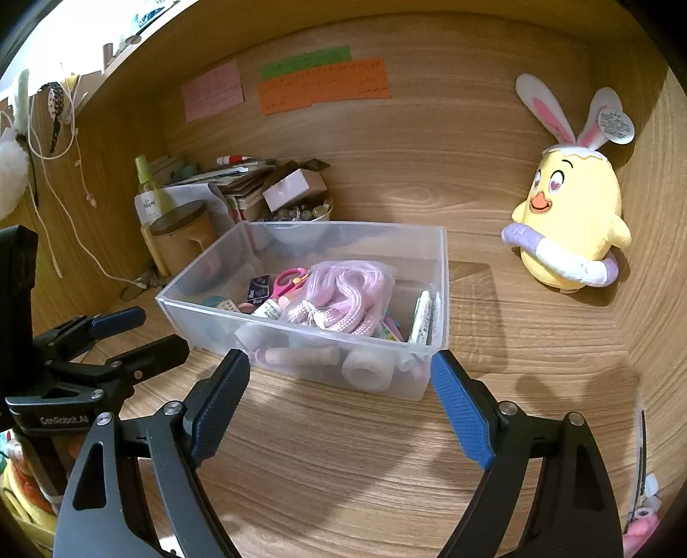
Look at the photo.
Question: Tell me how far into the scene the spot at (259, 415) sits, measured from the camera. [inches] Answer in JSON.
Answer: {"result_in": 7.9}

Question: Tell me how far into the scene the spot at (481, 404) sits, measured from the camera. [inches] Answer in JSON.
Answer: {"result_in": 2.9}

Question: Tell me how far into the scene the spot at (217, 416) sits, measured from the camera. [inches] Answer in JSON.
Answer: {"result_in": 3.0}

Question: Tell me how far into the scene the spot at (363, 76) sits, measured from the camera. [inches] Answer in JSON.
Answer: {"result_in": 11.4}

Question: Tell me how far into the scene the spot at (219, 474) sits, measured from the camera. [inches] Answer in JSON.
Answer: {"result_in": 6.1}

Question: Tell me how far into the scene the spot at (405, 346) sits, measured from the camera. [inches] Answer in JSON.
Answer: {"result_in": 5.9}

